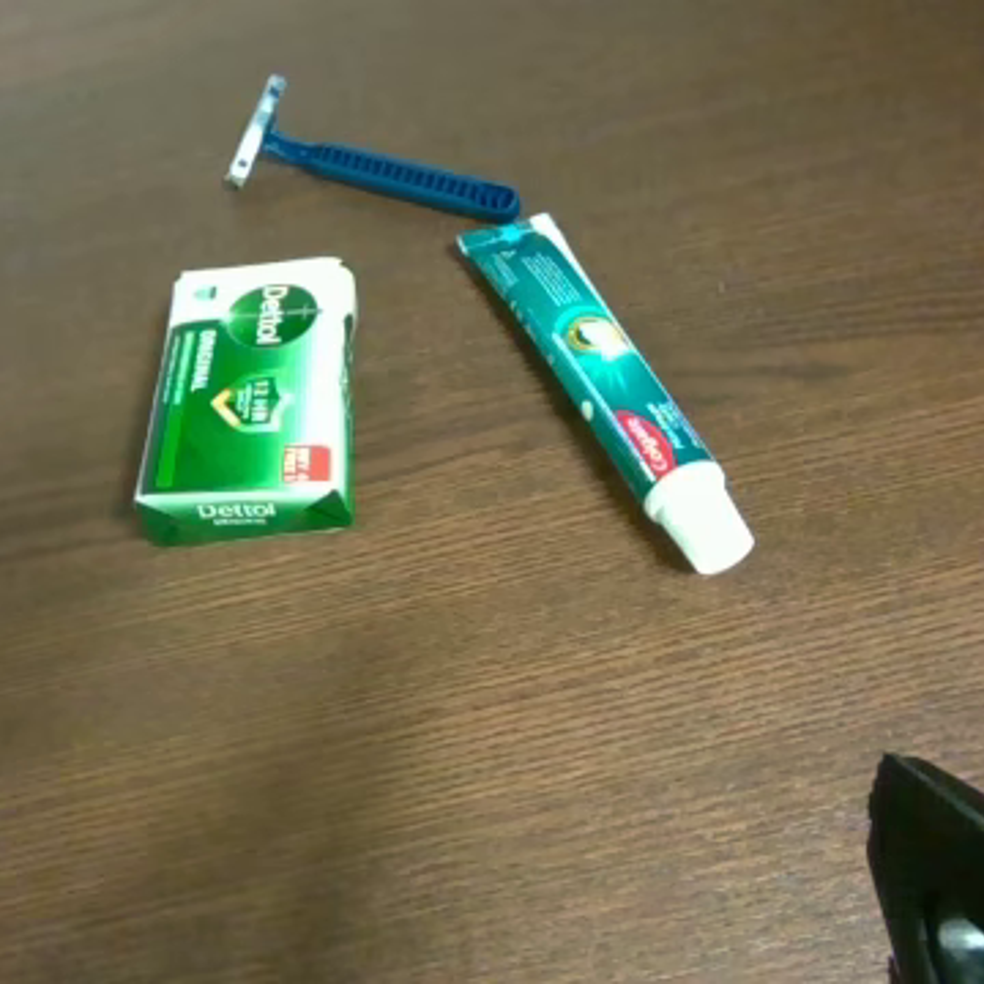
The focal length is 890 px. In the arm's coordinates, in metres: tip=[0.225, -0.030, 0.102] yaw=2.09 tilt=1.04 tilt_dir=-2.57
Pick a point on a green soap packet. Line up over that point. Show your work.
Green soap packet: at (247, 403)
Where the gripper would land: (454, 961)
Error right in the picture ≈ -0.052 m
Error up in the picture ≈ 0.136 m
Picture right, in the arm's axes = (cos(yaw), sin(yaw)) = (cos(2.09), sin(2.09)) = (-0.496, 0.868)
Picture up, in the arm's axes = (-sin(yaw), cos(yaw)) = (-0.868, -0.496)
Move = error right × picture right + error up × picture up = -0.052 × (-0.496, 0.868) + 0.136 × (-0.868, -0.496) = (-0.092, -0.113) m
Target = tip + move = (0.225, -0.030) + (-0.092, -0.113) = (0.133, -0.143) m
Distance to move = √((-0.092)² + (-0.113)²) = 0.146 m
Already lined up (within 0.02 m)? 0.146 ≥ 0.02, so no
